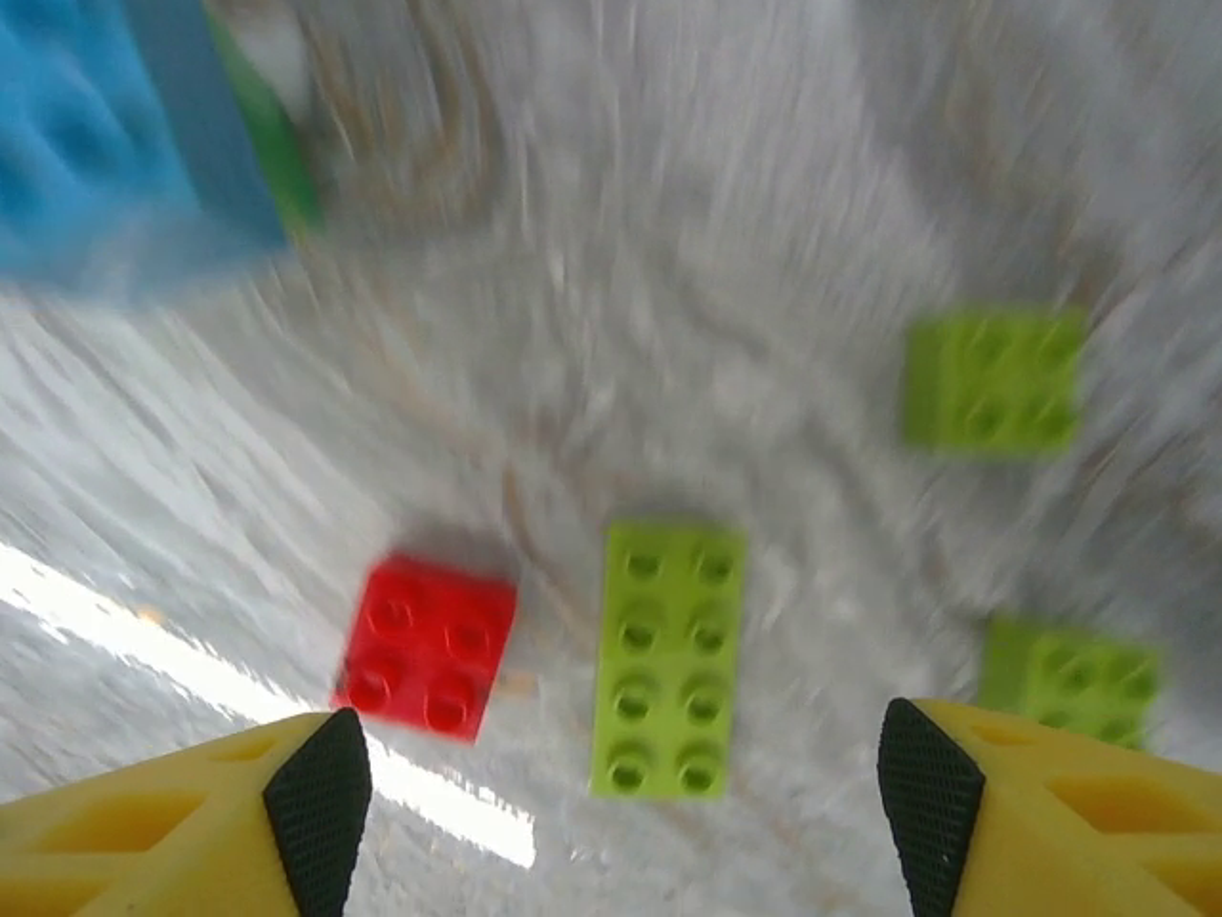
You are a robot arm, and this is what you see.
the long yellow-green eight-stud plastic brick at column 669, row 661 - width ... 3.1 centimeters
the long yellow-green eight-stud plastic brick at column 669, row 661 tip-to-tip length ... 6.4 centimeters
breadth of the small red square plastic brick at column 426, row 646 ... 3.1 centimeters
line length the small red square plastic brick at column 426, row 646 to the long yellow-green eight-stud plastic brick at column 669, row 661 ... 5.4 centimeters
